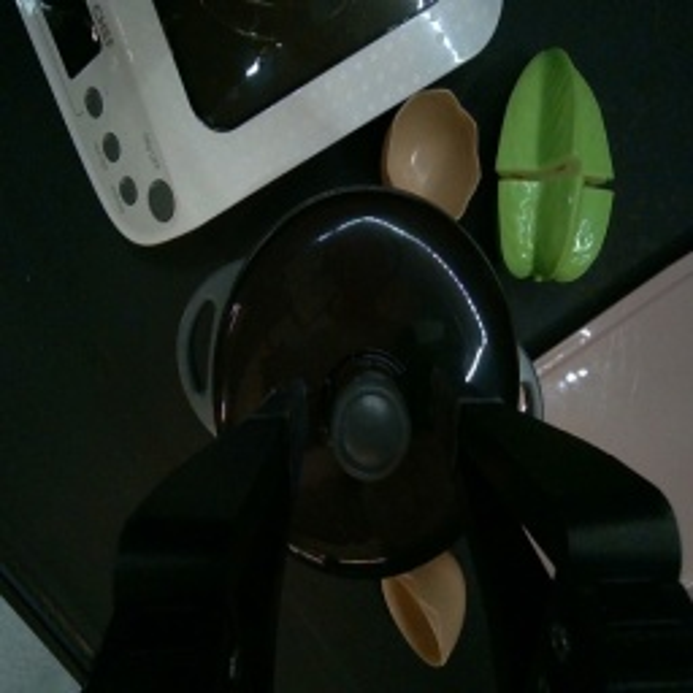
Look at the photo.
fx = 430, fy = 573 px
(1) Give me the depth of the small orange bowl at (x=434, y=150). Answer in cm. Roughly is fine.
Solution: 19 cm.
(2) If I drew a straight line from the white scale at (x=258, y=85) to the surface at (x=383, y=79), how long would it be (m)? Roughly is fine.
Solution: Around 0.05 m, point to point.
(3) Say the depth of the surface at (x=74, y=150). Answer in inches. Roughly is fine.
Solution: 8 in from the camera.
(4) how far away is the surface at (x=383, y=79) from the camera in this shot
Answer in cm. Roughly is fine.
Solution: Estimated at 17 cm.
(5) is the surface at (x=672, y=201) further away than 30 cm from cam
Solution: no
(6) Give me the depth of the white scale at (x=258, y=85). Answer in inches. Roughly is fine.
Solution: 7 in, roughly.
